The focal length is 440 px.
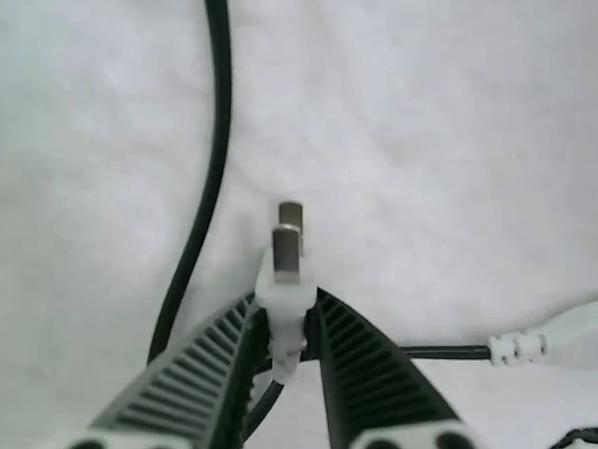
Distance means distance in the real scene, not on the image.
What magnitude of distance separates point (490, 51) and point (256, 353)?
0.088 metres

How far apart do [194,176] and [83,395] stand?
85 mm

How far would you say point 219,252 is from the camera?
0.114 metres

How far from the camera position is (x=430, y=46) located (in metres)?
0.093

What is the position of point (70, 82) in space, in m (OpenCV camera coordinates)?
(-0.048, -0.030, 0.091)

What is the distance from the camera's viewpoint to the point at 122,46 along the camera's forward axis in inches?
3.48

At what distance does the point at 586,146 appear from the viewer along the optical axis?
107 mm

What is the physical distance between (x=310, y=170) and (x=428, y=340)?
0.223ft

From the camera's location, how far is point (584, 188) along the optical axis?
0.113 m

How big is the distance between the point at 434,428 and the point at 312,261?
5.1 cm

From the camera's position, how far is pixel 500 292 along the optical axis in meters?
0.128

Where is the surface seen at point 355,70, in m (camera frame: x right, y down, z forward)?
(0.012, -0.033, 0.094)

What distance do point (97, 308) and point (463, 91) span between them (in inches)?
4.25

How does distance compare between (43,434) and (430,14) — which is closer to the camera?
(430,14)

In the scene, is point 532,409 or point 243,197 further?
point 532,409

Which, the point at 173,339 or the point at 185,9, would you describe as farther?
the point at 173,339

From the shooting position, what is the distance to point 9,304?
0.119m

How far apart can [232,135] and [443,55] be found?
4.9cm

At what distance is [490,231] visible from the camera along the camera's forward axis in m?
0.118

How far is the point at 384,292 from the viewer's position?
0.126 meters

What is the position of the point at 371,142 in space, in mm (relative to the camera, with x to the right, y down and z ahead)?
(17, -19, 102)
